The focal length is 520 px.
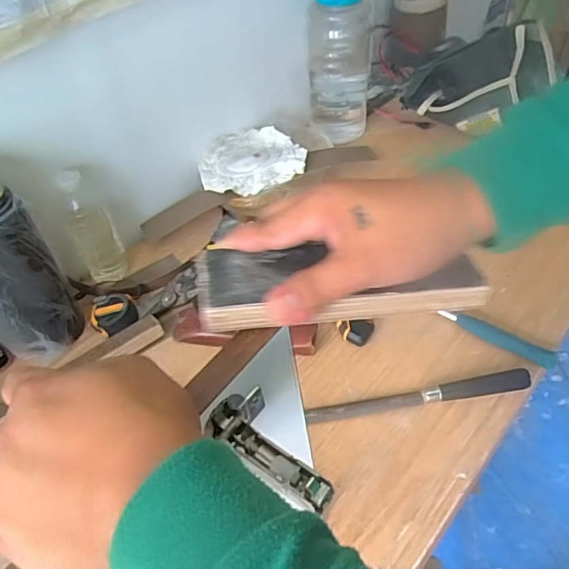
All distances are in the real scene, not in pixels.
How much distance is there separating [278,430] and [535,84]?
2.863 feet

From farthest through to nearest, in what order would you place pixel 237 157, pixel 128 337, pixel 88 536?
pixel 237 157 → pixel 128 337 → pixel 88 536

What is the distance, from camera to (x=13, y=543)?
0.220 m

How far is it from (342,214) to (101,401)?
156mm

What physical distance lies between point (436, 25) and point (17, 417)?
3.907 ft

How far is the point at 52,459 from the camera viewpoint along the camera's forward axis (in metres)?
0.224

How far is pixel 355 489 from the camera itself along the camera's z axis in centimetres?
56.9

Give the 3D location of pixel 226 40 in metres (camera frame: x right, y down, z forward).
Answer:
(-0.096, -0.404, 0.859)

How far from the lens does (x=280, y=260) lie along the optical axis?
0.333 meters

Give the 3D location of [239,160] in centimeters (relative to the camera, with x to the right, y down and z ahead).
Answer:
(-7.5, -20.8, 87.2)

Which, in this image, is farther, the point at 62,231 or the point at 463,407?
the point at 62,231

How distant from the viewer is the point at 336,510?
557 mm

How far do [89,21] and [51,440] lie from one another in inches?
22.51

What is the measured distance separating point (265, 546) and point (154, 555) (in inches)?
1.72

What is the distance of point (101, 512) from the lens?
8.52 inches

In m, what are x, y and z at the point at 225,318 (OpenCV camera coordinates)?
(-0.034, 0.020, 0.303)

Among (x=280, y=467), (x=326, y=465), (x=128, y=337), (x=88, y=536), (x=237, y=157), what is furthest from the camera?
(x=237, y=157)

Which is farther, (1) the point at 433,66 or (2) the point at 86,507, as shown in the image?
(1) the point at 433,66

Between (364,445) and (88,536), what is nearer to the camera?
(88,536)

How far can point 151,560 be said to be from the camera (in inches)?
7.46

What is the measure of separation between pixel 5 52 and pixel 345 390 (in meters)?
0.553

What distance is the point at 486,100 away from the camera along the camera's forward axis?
916 mm

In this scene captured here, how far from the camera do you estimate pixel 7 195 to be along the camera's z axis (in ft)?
1.923
